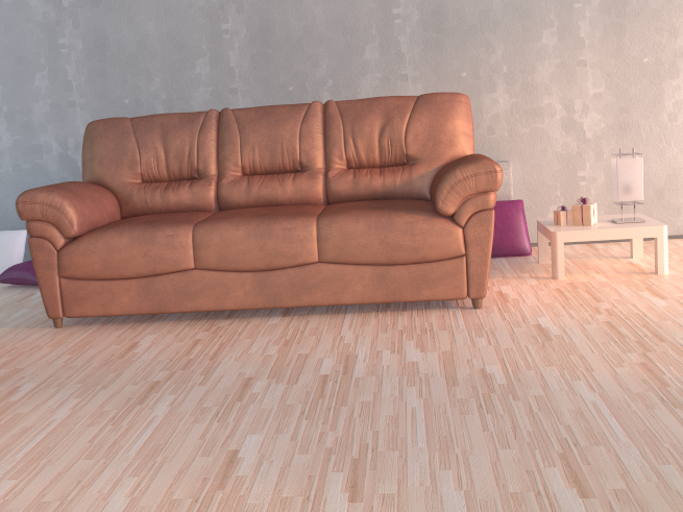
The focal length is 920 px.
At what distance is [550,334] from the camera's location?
3582 mm

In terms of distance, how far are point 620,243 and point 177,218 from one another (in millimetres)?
2765

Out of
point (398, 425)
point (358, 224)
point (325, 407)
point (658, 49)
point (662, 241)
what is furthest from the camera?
point (658, 49)

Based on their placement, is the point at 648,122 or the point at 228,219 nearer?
the point at 228,219

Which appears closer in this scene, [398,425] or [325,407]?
[398,425]

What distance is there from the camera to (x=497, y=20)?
556cm

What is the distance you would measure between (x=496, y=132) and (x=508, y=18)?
0.68 metres

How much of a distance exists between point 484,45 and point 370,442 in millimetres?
3622

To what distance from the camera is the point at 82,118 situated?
229 inches

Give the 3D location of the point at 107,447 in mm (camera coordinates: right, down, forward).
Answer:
(-663, 544, 2592)

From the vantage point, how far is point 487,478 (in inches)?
88.4

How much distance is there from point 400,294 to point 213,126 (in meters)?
1.45

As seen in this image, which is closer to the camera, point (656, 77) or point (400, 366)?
point (400, 366)

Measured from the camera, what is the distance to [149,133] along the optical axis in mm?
4799

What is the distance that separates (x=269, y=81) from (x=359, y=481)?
383 cm

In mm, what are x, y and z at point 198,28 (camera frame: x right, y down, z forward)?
(-886, -1409, 5675)

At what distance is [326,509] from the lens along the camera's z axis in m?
2.11

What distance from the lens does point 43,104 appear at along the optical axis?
19.1 feet

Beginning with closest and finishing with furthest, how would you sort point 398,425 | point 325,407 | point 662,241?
point 398,425 → point 325,407 → point 662,241

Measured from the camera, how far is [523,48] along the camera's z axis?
18.3 ft

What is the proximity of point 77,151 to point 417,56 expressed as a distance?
2229 millimetres

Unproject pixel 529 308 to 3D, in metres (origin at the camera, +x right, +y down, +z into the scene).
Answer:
(0.81, 0.22, 4.05)

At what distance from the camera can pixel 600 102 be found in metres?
5.60
